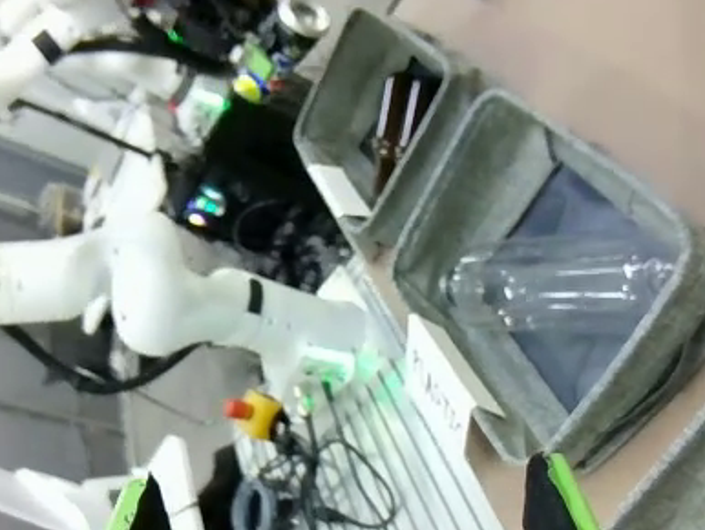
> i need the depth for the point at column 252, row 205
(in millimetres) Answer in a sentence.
As far as I can tell, the point at column 252, row 205 is 2490 millimeters from the camera.
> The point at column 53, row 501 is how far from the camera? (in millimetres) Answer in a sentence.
In camera coordinates, the point at column 53, row 501 has a depth of 980 millimeters.
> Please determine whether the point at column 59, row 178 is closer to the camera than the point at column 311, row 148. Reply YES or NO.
NO
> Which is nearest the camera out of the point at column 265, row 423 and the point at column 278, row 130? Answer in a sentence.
Of the point at column 265, row 423 and the point at column 278, row 130, the camera is closer to the point at column 265, row 423.
